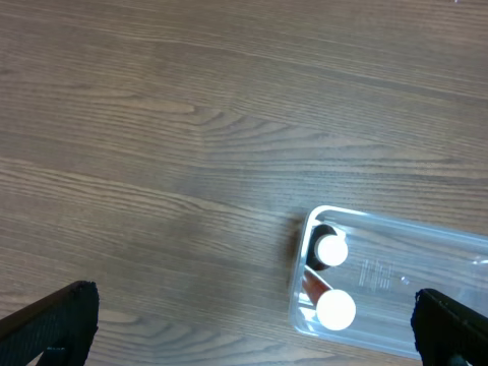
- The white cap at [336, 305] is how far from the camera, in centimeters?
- 28.7 cm
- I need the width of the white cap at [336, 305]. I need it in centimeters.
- 3.4 cm
